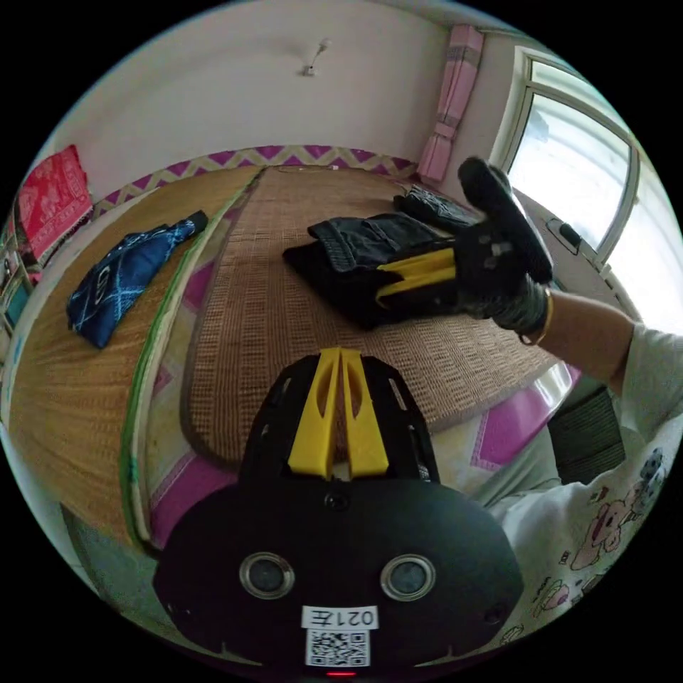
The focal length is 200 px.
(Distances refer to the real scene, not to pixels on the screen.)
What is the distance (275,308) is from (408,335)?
24.7 cm

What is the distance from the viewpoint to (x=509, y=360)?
0.371m

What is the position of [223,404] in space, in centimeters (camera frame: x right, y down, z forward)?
(-16.2, 7.4, 23.6)

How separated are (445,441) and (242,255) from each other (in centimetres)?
56.4

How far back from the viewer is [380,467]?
0.062 m

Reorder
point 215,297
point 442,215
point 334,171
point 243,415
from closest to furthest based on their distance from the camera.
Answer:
point 243,415, point 215,297, point 442,215, point 334,171

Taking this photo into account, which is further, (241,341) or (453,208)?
(453,208)

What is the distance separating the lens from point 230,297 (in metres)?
0.346

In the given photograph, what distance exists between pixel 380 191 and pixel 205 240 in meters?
1.152

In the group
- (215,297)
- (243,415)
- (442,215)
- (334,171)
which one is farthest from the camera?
(334,171)

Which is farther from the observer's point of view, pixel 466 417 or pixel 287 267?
pixel 287 267

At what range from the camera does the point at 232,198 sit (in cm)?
68.9

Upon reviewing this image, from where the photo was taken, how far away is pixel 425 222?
74.5cm

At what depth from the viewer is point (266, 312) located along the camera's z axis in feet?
1.107

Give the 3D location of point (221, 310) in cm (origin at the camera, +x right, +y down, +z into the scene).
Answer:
(-22.4, -7.0, 32.4)

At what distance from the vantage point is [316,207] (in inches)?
27.23

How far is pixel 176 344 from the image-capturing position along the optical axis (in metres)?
0.281

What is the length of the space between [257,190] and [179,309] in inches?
36.08

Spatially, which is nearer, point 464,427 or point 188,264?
point 464,427

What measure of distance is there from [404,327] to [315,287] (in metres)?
0.193

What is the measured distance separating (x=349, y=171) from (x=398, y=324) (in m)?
2.024

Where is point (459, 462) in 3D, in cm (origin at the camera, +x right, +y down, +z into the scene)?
(17.1, 16.9, 24.3)

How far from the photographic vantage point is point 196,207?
0.620 meters
